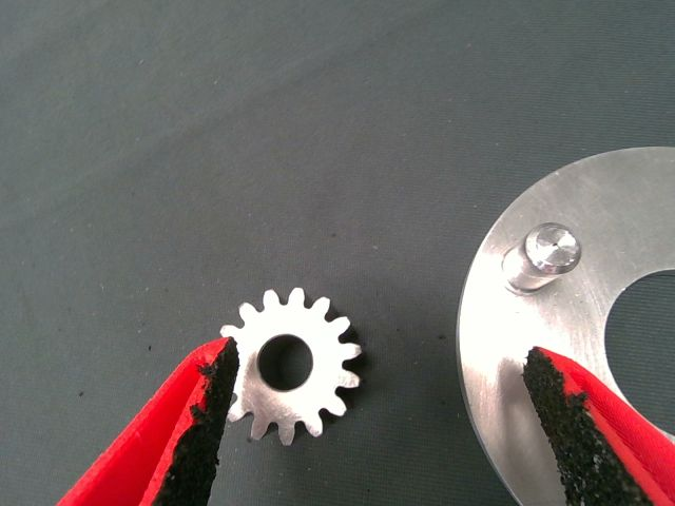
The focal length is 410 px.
(1) Compute the depth of the bare pin at [543, 254] in camera coordinates.
1: 10.6 cm
2: 22.7 cm
3: 48.5 cm
Solution: 1
(2) What distance separates the mat at [317, 127] from the camera?
1: 33.2 cm
2: 15.5 cm
Solution: 2
(3) Please compute the straight-line distance between the mat at [317, 127] and the bare pin at [543, 254].
1: 32.9 cm
2: 17.5 cm
3: 4.9 cm
4: 9.3 cm
Solution: 4
(4) Of the two, the surface at [284, 415] and the surface at [301, 195], which one is farther back?
1: the surface at [284, 415]
2: the surface at [301, 195]
Solution: 2
